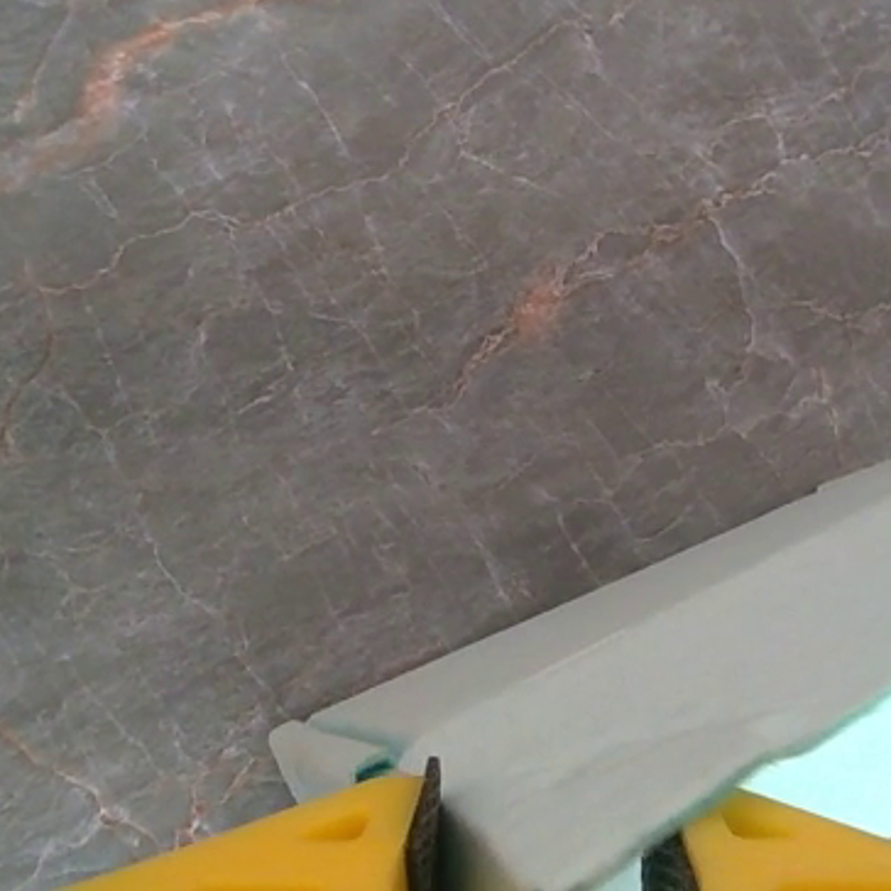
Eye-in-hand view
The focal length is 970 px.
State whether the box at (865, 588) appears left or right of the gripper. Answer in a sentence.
To grasp the box at (865, 588), the jaws have to slide right.
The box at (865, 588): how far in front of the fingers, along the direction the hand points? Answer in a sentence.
The forward offset of the box at (865, 588) from the gripper's fingertips along the gripper's axis is 29 mm.
